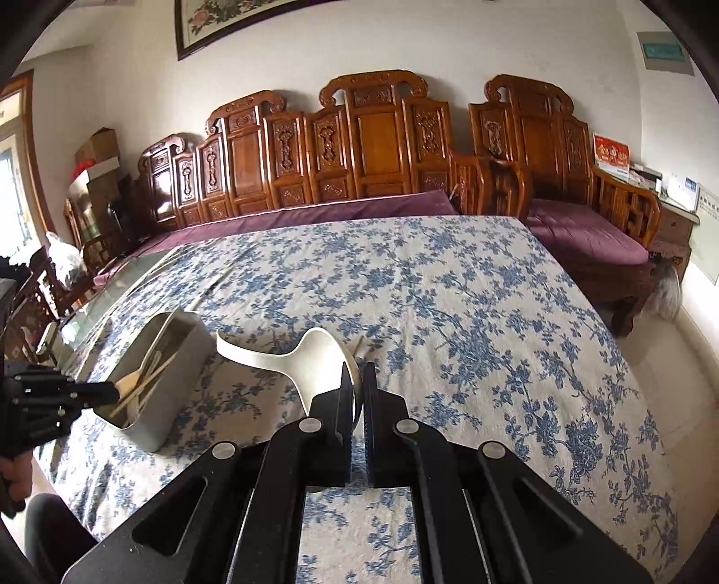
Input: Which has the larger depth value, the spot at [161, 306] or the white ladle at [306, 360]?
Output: The spot at [161, 306], by depth.
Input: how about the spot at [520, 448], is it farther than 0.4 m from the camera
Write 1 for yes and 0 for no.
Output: 0
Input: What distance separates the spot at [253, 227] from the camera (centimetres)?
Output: Looks like 113.9 cm.
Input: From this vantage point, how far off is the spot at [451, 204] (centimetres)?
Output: The spot at [451, 204] sits about 103.7 cm away.
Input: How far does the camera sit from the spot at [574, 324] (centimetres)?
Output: It's about 31.0 cm away.
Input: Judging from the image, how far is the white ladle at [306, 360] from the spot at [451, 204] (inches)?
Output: Best guess: 42.2 in.
